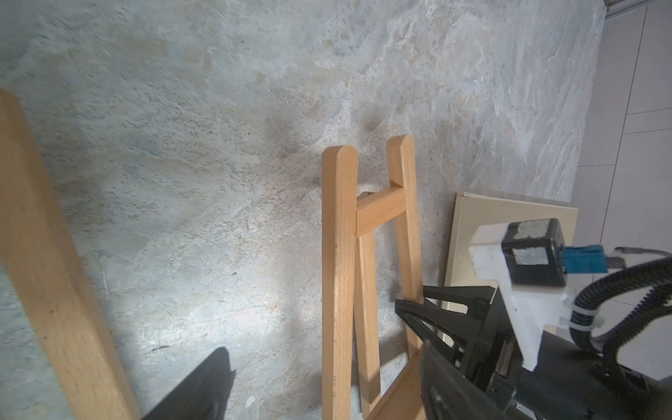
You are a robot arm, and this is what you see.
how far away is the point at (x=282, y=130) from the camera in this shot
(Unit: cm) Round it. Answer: 17 cm
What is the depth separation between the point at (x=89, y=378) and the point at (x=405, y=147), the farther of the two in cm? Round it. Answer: 8 cm
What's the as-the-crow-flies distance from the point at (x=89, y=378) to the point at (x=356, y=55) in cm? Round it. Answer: 26 cm
